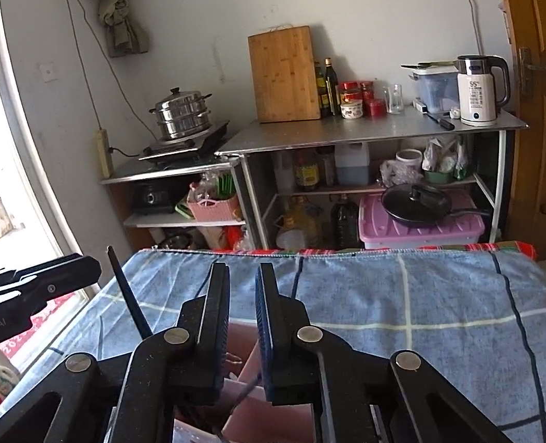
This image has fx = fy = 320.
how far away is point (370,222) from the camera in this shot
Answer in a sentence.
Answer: By my estimate, point (370,222) is 1.30 meters from the camera.
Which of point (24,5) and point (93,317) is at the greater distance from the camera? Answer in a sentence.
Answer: Of point (24,5) and point (93,317), the more distant from the viewpoint is point (24,5).
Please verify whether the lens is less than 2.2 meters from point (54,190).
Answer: yes
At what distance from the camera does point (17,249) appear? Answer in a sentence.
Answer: The camera depth at point (17,249) is 2.48 meters.
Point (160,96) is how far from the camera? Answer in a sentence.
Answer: Point (160,96) has a depth from the camera of 1.59 meters.
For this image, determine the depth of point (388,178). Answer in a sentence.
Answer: In camera coordinates, point (388,178) has a depth of 1.36 meters.
